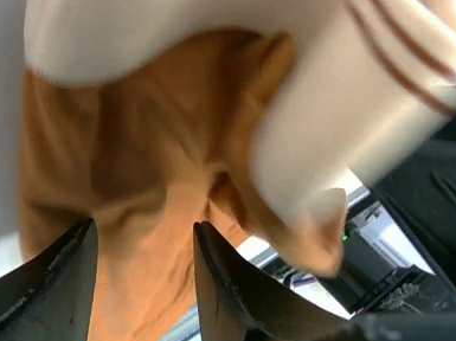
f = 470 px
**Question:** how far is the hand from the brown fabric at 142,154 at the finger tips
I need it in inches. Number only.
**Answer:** 1.1

